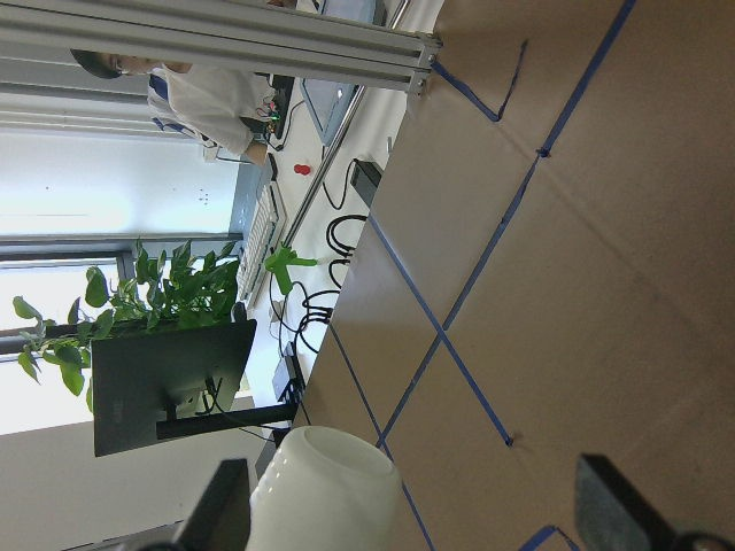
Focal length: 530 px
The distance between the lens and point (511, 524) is 22.3in.
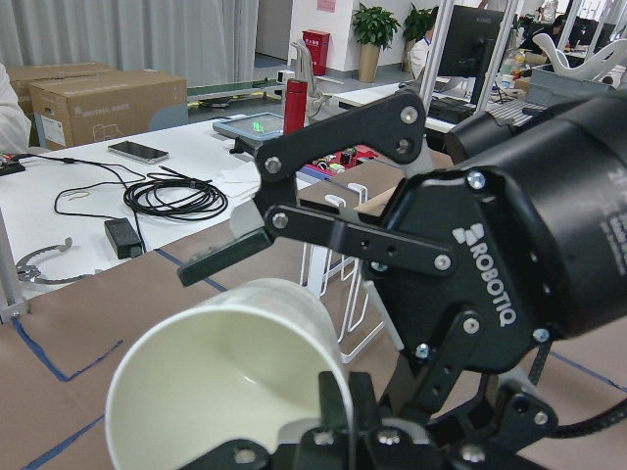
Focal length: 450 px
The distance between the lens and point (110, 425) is 6.0in.
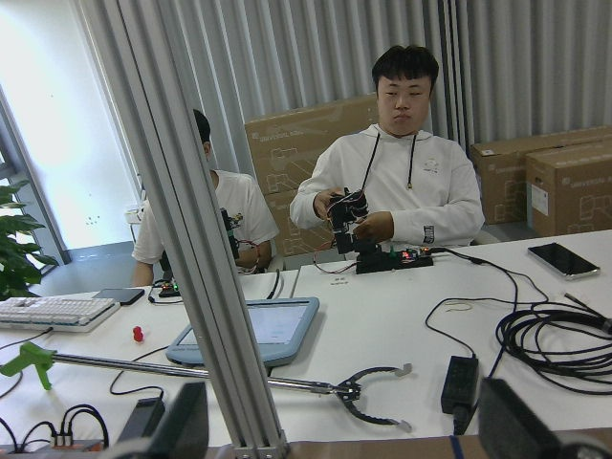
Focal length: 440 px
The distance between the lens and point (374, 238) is 50.6in.
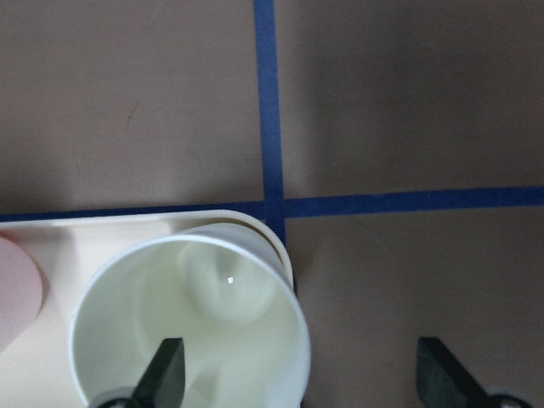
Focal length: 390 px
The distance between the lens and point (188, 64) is 7.6in.
